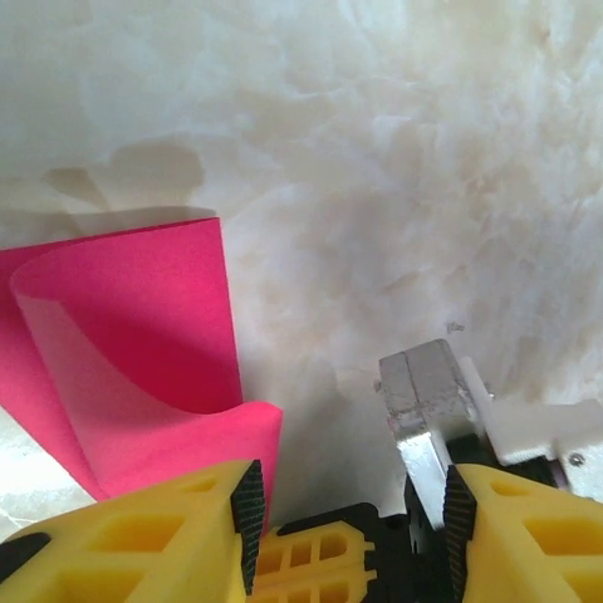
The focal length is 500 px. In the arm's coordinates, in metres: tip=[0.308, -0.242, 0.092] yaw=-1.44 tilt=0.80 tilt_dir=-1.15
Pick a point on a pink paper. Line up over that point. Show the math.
Pink paper: pixel (98, 338)
Spot straight below the gripper: (175, 375)
Error right in the image ≈ -0.020 m
Error up in the image ≈ 0.016 m
Image right, in the arm's axes = (cos(yaw), sin(yaw)) = (cos(-1.44), sin(-1.44)) = (0.130, -0.991)
Image up, in the arm's axes = (-sin(yaw), cos(yaw)) = (0.991, 0.130)
Move = error right * image right + error up * image up = -0.020 * (0.130, -0.991) + 0.016 * (0.991, 0.130) = (0.013, 0.022) m
Target = tip + move = (0.308, -0.242) + (0.013, 0.022) = (0.321, -0.220) m
Length of the move = sqrt(0.013^2 + 0.022^2) = 0.026 m
Lined up before moving (within 0.02 m)? 0.026 >= 0.02, so no
